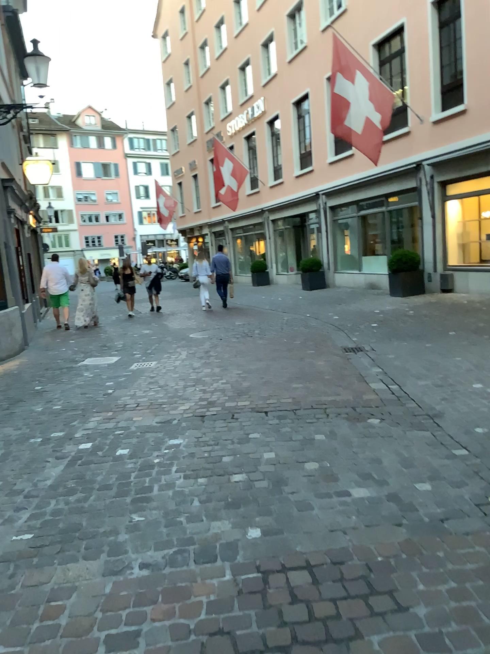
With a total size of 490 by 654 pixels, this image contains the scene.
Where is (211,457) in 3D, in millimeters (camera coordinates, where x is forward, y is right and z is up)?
(3592, -212, -908)

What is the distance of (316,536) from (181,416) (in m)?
2.27

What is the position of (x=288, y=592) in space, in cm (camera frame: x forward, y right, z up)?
(211, 17, -106)

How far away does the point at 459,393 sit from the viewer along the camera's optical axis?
15.1 ft

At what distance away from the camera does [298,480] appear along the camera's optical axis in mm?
3141

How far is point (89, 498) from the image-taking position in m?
3.12

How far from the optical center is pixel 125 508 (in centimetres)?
294

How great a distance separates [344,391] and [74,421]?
2.42 m

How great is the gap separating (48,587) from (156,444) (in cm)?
167

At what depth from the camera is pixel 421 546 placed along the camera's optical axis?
237 cm

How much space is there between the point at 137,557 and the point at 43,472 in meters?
1.44

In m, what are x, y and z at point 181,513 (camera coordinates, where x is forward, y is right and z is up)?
(2.83, -0.33, -1.01)

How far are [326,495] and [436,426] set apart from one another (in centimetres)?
134

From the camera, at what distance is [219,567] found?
2.32 m

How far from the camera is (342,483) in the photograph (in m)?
3.07

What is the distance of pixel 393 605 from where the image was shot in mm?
1987

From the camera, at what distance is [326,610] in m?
1.99
